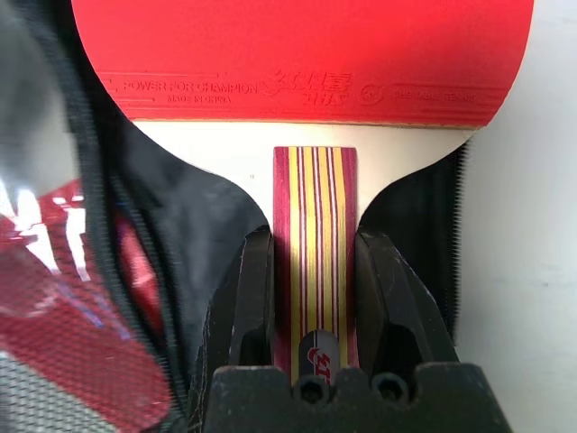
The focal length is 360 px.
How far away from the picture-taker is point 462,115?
0.364ft

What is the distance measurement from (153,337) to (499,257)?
5.72 inches

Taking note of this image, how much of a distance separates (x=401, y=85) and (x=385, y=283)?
5.9 centimetres

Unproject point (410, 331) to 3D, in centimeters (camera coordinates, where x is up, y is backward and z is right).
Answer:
(-2.5, -7.5, 2.7)

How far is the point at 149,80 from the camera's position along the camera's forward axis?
98 mm

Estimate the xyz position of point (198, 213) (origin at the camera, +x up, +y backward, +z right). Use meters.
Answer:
(0.001, -0.148, -0.035)

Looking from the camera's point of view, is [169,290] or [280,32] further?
[169,290]

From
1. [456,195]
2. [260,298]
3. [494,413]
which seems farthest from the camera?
[456,195]

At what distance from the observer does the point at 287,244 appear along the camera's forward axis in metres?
0.112

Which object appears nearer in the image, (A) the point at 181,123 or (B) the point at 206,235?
(A) the point at 181,123

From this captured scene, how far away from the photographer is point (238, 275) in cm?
9.4

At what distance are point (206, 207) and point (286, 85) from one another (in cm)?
6.6

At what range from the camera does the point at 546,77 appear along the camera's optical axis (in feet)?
0.443

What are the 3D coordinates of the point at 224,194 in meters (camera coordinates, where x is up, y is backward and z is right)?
(0.009, -0.147, -0.024)

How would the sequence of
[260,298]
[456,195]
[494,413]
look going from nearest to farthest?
[494,413] < [260,298] < [456,195]

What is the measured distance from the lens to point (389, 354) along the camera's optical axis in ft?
0.270

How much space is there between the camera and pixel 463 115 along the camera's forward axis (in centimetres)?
11.1

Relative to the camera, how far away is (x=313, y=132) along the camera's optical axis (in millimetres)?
110

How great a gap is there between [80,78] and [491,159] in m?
0.170

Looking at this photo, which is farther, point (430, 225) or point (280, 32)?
point (430, 225)

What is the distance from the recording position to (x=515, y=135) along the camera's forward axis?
13.8 cm

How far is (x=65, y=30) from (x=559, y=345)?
9.10 inches

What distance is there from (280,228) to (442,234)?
0.235 feet
